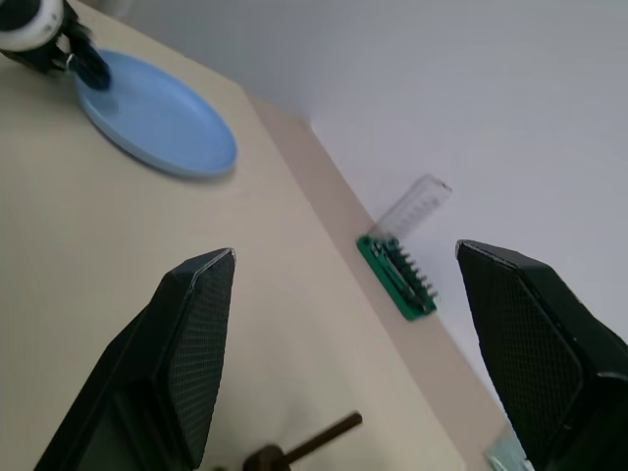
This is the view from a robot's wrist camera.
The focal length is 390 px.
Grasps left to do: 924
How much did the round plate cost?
Can't tell from the photo.

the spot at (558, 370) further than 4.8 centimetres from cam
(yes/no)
yes

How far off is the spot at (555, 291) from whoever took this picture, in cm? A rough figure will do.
It's roughly 7 centimetres from the lens.

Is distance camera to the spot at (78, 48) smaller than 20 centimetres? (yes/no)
no

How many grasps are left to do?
There are 924 grasps left to do.

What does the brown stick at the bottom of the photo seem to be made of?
It seems to be made of wood.

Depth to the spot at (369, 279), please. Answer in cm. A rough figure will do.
The camera is 58 centimetres from the spot at (369, 279).

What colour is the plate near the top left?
The plate is light blue.

